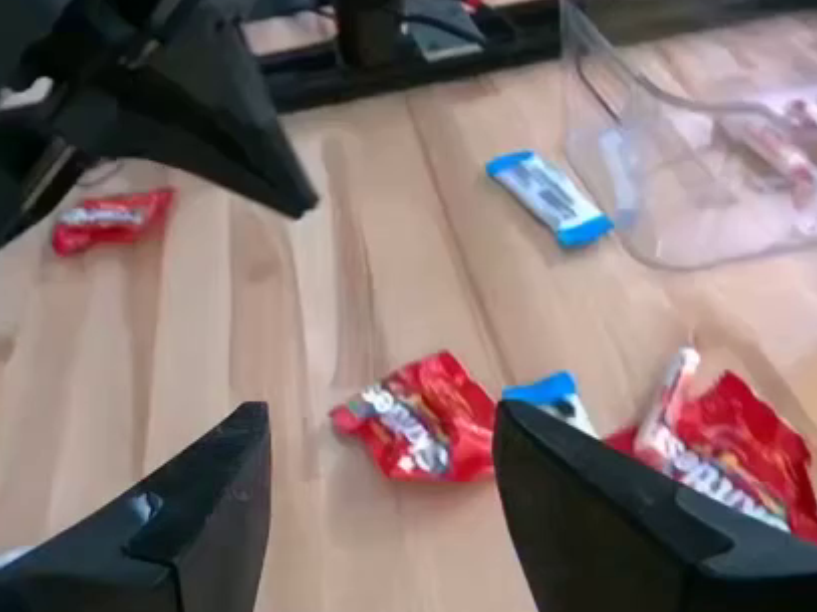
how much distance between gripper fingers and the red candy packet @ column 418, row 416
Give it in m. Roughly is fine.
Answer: 0.20
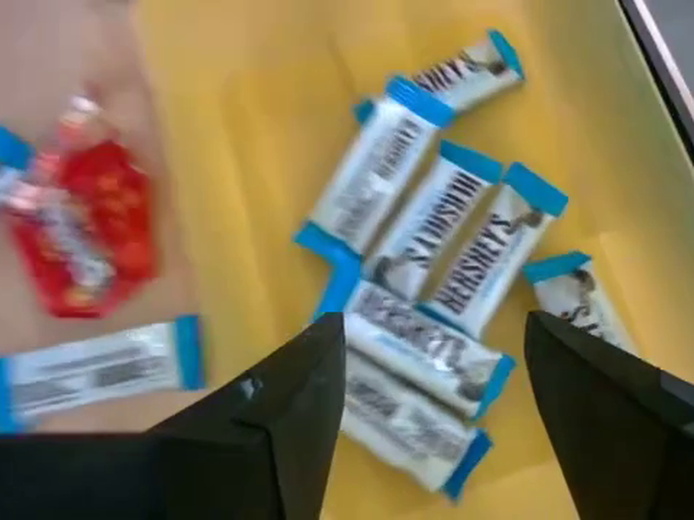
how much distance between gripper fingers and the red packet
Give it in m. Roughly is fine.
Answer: 0.20
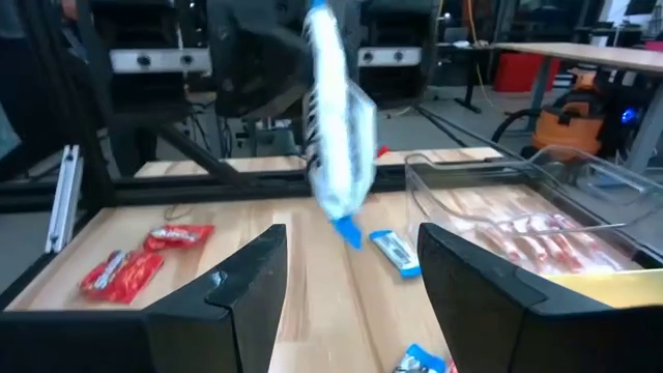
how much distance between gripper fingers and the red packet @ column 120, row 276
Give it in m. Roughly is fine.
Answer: 0.38
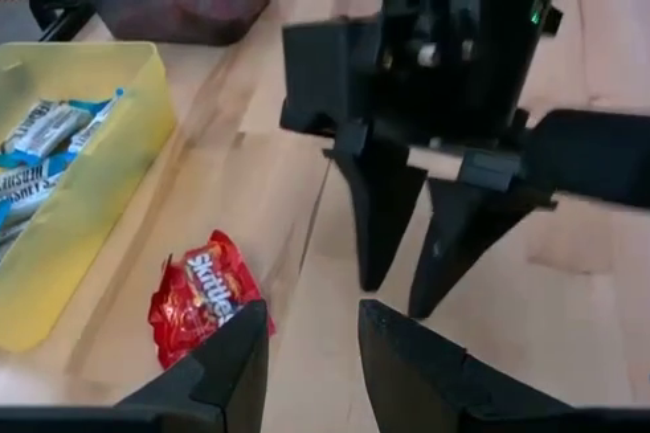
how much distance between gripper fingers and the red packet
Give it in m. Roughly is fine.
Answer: 0.17
